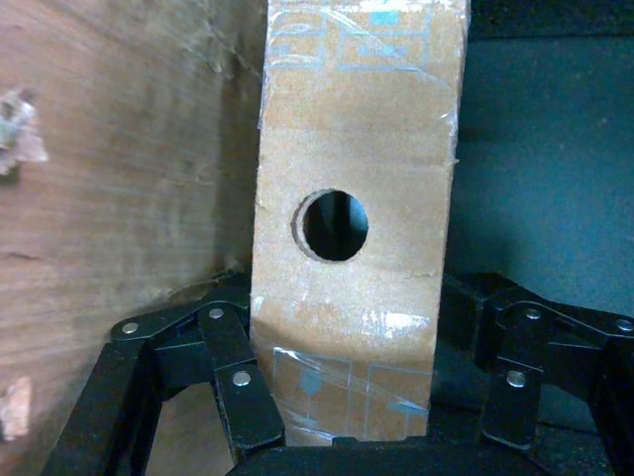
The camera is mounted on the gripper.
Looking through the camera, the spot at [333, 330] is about 121 millimeters away.
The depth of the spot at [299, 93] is 120 millimeters.
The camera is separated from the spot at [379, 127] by 116 millimeters.
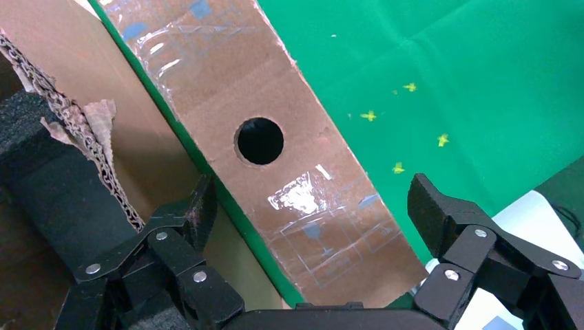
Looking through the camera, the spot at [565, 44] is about 405 millimeters away.
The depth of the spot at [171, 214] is 121 millimeters.
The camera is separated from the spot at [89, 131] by 126 millimeters.
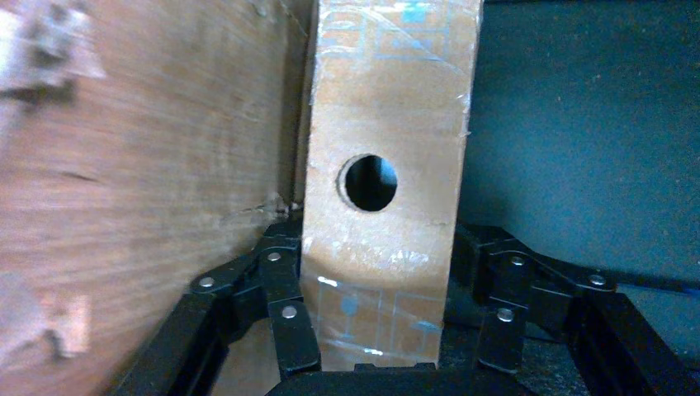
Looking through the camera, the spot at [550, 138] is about 211 millimeters away.
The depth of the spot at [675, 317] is 201 millimeters.
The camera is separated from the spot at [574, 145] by 208 millimeters.
